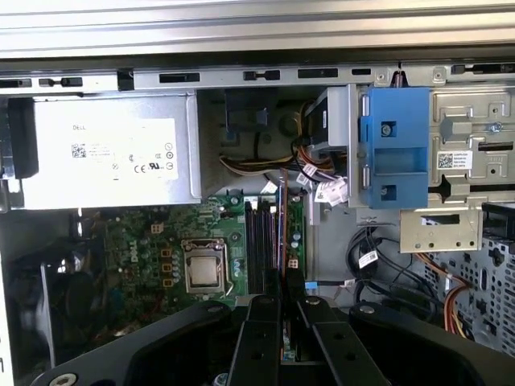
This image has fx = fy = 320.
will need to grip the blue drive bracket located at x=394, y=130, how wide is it The blue drive bracket located at x=394, y=130: about 1.6 inches.
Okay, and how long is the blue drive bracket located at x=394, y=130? Looks like 3.2 inches.
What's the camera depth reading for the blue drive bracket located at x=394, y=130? 8.5 inches from the camera.
